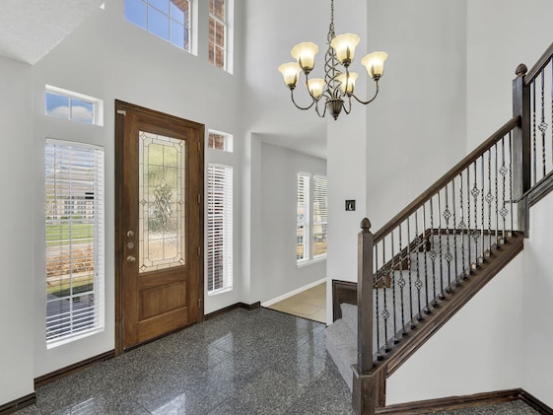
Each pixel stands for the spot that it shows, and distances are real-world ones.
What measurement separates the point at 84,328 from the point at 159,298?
2.48 feet

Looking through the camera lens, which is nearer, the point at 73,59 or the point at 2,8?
the point at 2,8

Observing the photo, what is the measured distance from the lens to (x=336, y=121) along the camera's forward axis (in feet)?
11.3

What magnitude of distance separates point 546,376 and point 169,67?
449cm

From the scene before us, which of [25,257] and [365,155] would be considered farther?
[365,155]

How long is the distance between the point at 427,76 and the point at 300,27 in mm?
1671

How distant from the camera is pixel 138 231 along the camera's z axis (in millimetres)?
3282

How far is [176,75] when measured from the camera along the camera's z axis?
3.63m

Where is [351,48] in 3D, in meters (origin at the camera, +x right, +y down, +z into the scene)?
(0.51, -1.08, 2.02)

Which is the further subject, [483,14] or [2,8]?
[483,14]

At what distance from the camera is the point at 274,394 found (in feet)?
7.80

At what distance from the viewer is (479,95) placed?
3.60 metres

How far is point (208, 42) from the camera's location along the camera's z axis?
4.02 m

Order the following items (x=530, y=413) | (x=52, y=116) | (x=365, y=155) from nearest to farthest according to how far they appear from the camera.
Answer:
1. (x=530, y=413)
2. (x=52, y=116)
3. (x=365, y=155)

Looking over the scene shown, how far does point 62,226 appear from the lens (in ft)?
9.02

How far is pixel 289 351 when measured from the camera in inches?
122

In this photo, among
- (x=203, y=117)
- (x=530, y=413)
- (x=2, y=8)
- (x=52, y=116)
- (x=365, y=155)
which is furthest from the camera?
(x=203, y=117)

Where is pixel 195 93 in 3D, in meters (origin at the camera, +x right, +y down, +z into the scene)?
(-1.02, -1.45, 3.83)

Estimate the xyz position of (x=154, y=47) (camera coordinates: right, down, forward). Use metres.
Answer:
(-1.36, -1.79, 3.41)

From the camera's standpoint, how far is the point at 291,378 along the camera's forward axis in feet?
8.57

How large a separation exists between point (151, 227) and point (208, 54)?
2.39m

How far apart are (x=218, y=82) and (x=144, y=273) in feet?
8.64

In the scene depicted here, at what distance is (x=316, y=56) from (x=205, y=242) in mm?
2716
